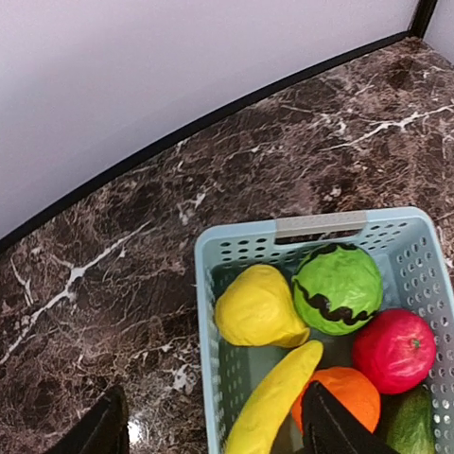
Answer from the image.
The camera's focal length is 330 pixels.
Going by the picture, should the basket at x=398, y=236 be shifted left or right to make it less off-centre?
Left.
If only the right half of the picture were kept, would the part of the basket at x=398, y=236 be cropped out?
No.
